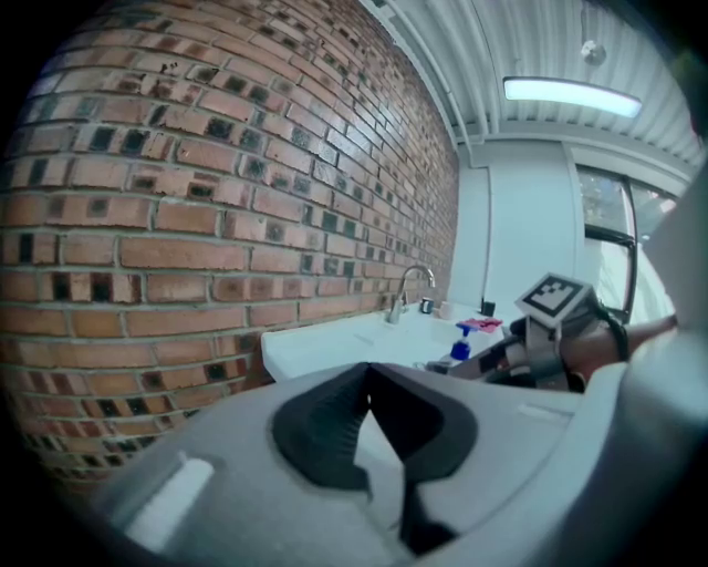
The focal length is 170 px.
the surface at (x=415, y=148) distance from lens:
721 mm
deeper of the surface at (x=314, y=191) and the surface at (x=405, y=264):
The surface at (x=405, y=264)
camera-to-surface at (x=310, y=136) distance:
330 mm
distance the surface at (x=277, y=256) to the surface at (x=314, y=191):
188 mm
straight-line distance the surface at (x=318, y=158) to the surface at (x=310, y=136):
61 mm
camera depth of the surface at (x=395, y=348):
537 mm
